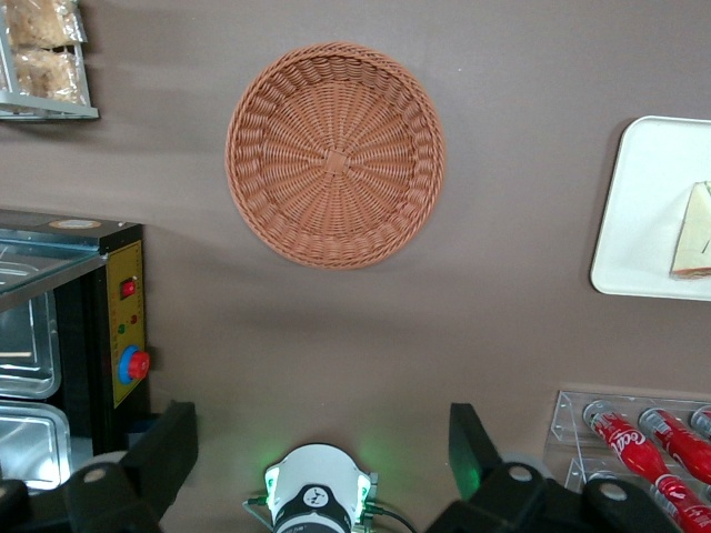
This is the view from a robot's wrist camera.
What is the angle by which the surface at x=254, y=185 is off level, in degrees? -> 51 deg
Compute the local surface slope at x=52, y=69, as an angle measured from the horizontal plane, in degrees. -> 15 deg
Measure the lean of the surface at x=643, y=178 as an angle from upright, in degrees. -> 90 deg
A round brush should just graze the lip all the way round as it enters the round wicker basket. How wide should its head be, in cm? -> 27.6 cm
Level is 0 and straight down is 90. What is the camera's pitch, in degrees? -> 75 deg
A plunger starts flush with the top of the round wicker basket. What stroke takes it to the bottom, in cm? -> 4.5 cm
